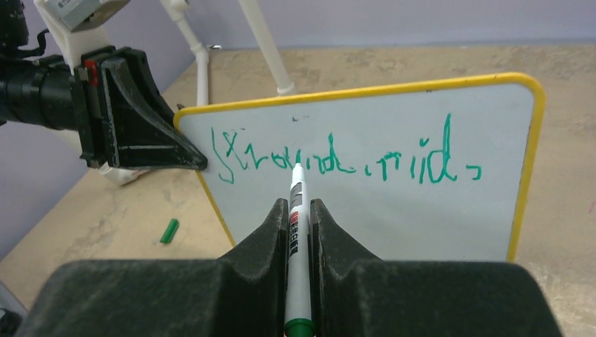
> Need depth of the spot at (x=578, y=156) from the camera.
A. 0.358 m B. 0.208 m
A.
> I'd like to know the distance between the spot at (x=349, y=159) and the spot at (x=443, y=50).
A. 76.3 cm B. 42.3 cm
B.
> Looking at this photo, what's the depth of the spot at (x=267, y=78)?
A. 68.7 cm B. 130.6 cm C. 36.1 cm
A.
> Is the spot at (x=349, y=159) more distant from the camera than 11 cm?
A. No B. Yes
B.
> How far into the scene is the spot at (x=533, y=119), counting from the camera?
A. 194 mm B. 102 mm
A.
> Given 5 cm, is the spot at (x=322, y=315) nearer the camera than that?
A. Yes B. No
B.
